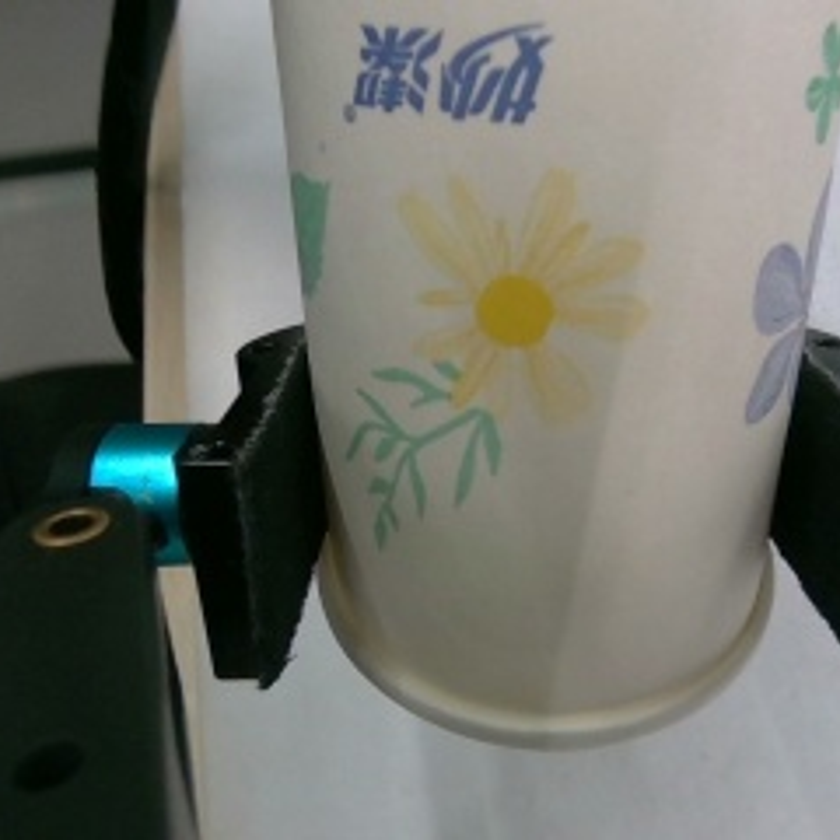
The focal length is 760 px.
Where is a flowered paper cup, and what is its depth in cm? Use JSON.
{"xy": [526, 316], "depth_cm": 7.1}
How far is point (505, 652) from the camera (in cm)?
8.6
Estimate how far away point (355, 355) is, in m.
0.079
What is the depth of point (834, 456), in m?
0.086
